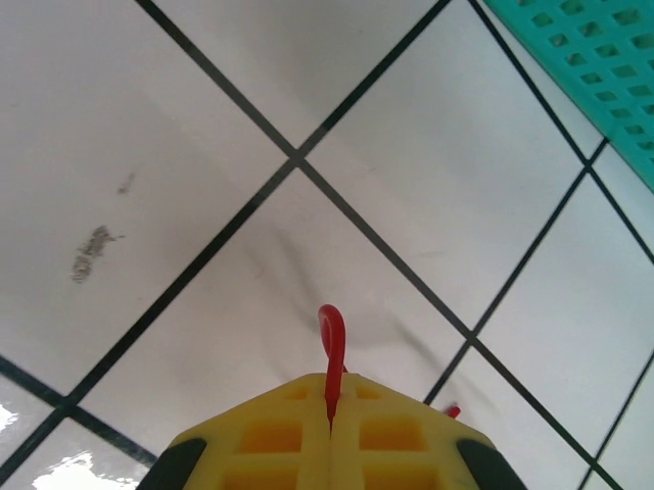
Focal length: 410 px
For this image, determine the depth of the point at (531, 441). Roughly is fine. 7 inches
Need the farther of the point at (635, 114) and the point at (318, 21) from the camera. The point at (635, 114)
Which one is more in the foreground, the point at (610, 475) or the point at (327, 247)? The point at (327, 247)
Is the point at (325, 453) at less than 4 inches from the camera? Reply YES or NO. YES
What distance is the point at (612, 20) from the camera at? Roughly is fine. 5 inches
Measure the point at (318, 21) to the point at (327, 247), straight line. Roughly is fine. 3 inches
